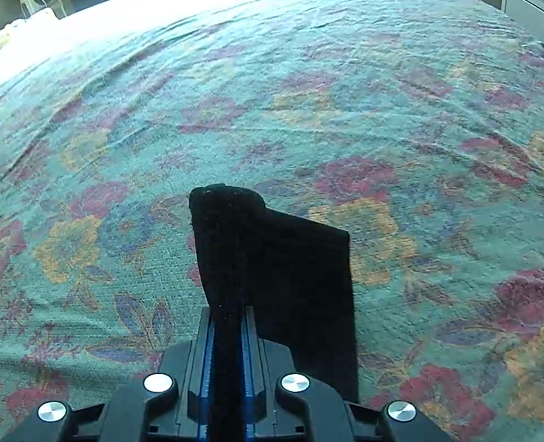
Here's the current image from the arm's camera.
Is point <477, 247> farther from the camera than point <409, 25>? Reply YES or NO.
NO
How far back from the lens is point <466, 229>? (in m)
Estimated at 0.208 m.
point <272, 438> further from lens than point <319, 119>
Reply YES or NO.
NO
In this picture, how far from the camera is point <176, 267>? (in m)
About 0.213 m.
